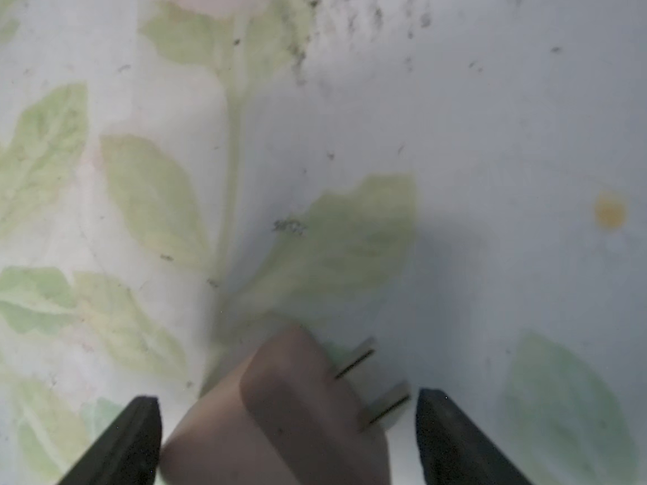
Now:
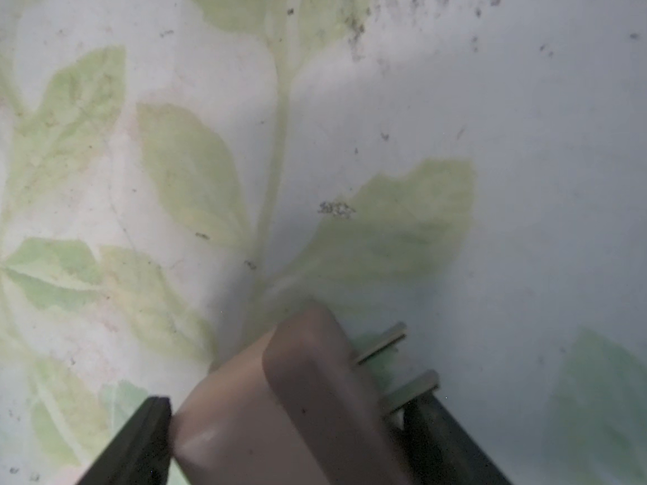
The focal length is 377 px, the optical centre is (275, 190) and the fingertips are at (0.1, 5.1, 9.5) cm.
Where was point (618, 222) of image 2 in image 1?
[552, 227]
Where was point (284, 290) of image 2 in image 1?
[245, 306]
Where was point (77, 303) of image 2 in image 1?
[55, 327]
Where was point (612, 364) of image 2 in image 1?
[554, 363]
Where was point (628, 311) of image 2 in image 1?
[567, 312]
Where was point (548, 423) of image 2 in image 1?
[499, 422]
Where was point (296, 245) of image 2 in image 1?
[254, 263]
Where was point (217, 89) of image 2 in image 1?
[173, 118]
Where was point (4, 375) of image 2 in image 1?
out of view
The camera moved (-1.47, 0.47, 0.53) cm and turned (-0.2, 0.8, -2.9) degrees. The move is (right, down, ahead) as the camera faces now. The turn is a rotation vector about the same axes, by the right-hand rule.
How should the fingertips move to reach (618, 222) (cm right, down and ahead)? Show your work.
Same point in image 1: (552, 227)
Lens distortion: small
Corrected for the turn = (552, 227) rotated by (0.2, -0.8, 2.9) degrees = (542, 239)
Disparity in x = 542 - 618 = -76 px
Pixels from centre = 542 - 275 = 267 px
Depth = (focal length · move right - pixels from centre · move ahead) / disparity = (377 · (-1.47) - 267 · 0.53) / (-76) = (-554.19 - 141.51) / (-76) = -695.7 / (-76) = 9.2 cm
Right of the camera = (x - centre x) · depth / focal length = (618 - 275) · 9.2 / 377 = 8.4 cm
Down from the camera = (y - centre y) · depth / focal length = (222 - 190) · 9.2 / 377 = 0.8 cm
Offset = (right, down, depth) - fingertips = (8.4, 0.8, 9.2) - (0.1, 5.1, 9.5) = (8.3, -4.3, -0.3) cm
Would the fingertips close on that exact spot? no
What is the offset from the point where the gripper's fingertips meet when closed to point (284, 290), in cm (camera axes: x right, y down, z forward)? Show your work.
Same point in image 1: (245, 306)
Lens distortion: small
Corrected for the turn = (245, 306) rotated by (0.2, -0.8, 2.9) degrees = (234, 303)
Disparity in x = 234 - 284 = -50 px
Pixels from centre = 234 - 275 = -41 px
Depth = (focal length · move right - pixels from centre · move ahead) / disparity = (377 · (-1.47) - (-41) · 0.53) / (-50) = (-554.19 - (-21.73)) / (-50) = -532.46 / (-50) = 10.6 cm
Right of the camera ≈ 0.3 cm
Down from the camera ≈ 2.6 cm
Offset = (right, down, depth) - fingertips = (0.3, 2.6, 10.6) - (0.1, 5.1, 9.5) = (0.2, -2.5, 1.1) cm
Would the fingertips close on that exact spot? no
